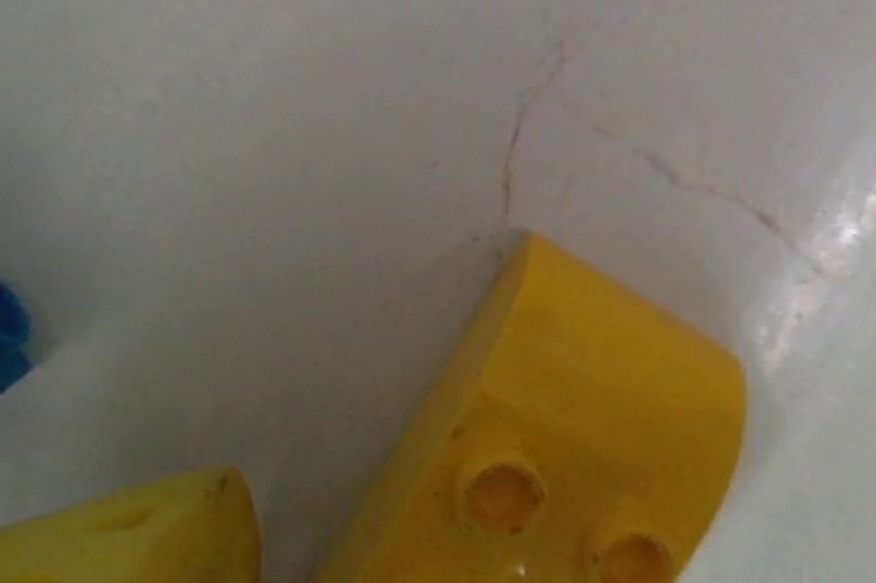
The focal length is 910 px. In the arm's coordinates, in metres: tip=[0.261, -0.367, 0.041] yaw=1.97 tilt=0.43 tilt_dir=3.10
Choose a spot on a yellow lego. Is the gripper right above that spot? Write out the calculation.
Yellow lego: pixel (542, 503)
Going straight down, the gripper lands at: (571, 506)
Gap right in the image ~ -0.004 m
Gap up in the image ~ 0.002 m
Image right, in the arm's axes = (cos(yaw), sin(yaw)) = (cos(1.97), sin(1.97)) = (-0.389, 0.921)
Image up, in the arm's axes = (-sin(yaw), cos(yaw)) = (-0.921, -0.389)
Move = gap right * image right + gap up * image up = -0.004 * (-0.389, 0.921) + 0.002 * (-0.921, -0.389) = (0.000, -0.004) m
New position = tip + move = (0.261, -0.367) + (0.000, -0.004) = (0.261, -0.371) m
Distance to move = sqrt(0.000**2 + (-0.004)**2) = 0.004 m
Lined up (within 0.02 m)? 0.004 < 0.02, so yes
